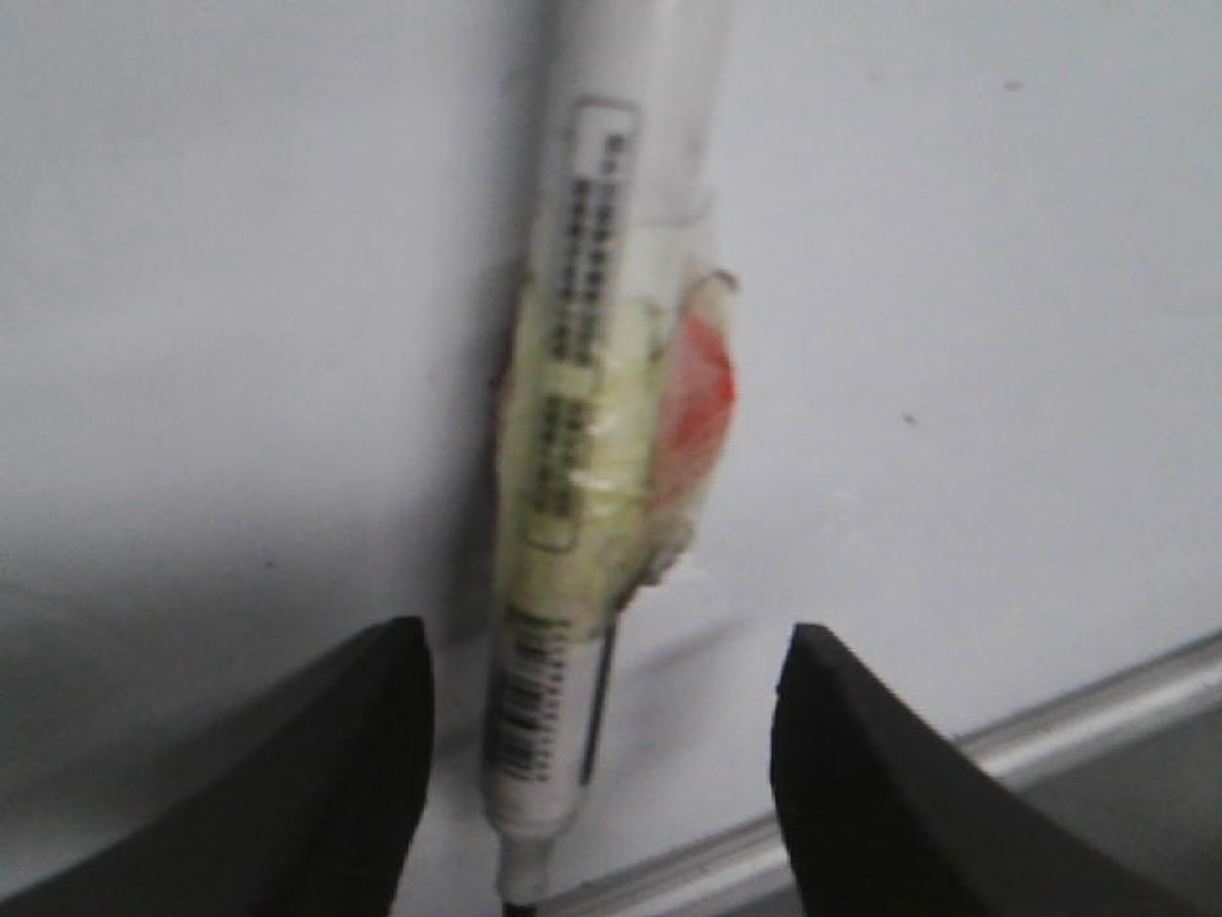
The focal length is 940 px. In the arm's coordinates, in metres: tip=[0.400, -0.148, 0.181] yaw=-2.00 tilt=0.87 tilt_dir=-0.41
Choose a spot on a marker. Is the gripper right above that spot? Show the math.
Marker: at (621, 205)
Spot straight below the gripper: (608, 688)
Error right in the image ≈ 0.000 m
Error up in the image ≈ 0.032 m
Image right, in the arm's axes = (cos(yaw), sin(yaw)) = (cos(-2.00), sin(-2.00)) = (-0.416, -0.909)
Image up, in the arm's axes = (-sin(yaw), cos(yaw)) = (0.909, -0.416)
Move = error right × image right + error up × image up = 0.000 × (-0.416, -0.909) + 0.032 × (0.909, -0.416) = (0.029, -0.013) m
New position = tip + move = (0.400, -0.148) + (0.029, -0.013) = (0.429, -0.161) m
Distance to move = √(0.029² + (-0.013)²) = 0.032 m
Lined up (within 0.02 m)? 0.032 ≥ 0.02, so no
